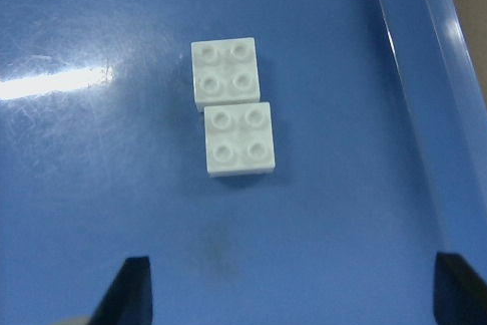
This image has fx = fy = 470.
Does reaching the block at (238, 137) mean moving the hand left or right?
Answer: left
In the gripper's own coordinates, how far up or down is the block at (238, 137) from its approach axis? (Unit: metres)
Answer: up 0.031 meters
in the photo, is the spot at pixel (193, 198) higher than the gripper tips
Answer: yes
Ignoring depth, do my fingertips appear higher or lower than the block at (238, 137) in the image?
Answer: lower
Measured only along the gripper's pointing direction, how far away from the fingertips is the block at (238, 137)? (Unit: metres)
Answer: 0.066 meters
